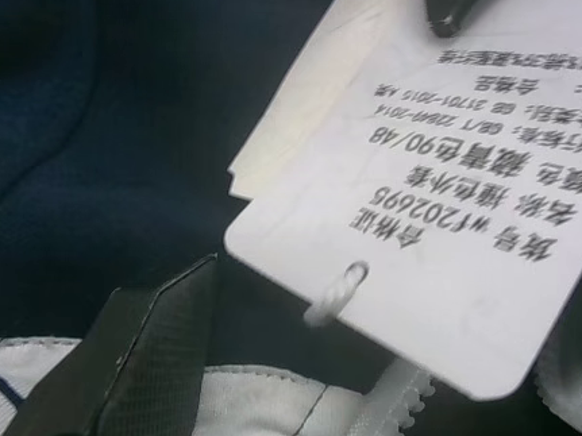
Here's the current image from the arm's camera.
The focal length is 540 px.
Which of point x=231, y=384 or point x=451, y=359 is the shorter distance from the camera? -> point x=451, y=359
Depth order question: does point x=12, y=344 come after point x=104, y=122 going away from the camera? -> no
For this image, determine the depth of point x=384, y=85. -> about 11 cm
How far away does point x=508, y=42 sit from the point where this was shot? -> about 10 cm
